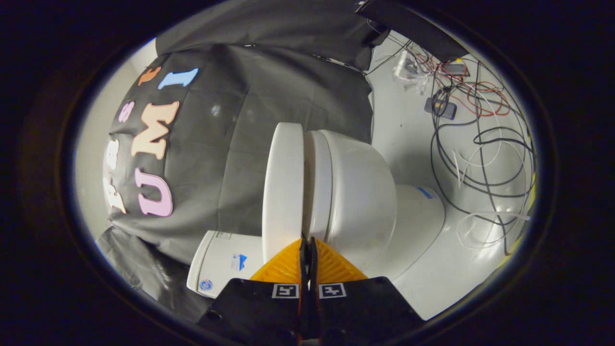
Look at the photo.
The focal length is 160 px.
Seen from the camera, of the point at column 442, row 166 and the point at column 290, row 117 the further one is the point at column 290, row 117.
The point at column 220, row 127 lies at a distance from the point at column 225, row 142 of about 90 millimeters.
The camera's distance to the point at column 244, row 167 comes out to 664 millimeters.
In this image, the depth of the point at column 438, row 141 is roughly 356 millimeters.
